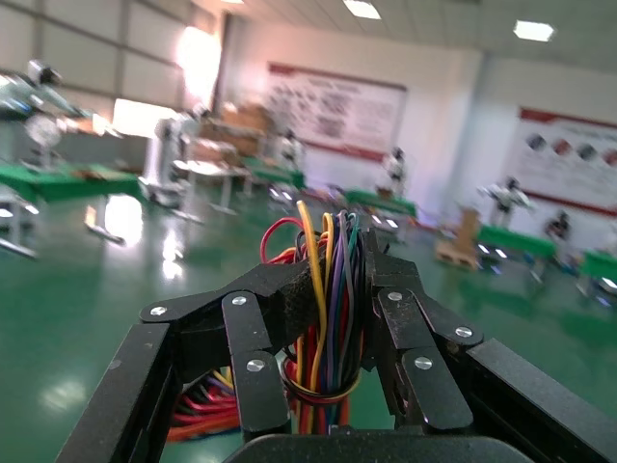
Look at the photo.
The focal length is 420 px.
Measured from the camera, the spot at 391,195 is seven hundred seventy centimetres away.
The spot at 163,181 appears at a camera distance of six hundred fifty-nine centimetres.
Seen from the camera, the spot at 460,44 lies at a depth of eight hundred five centimetres.
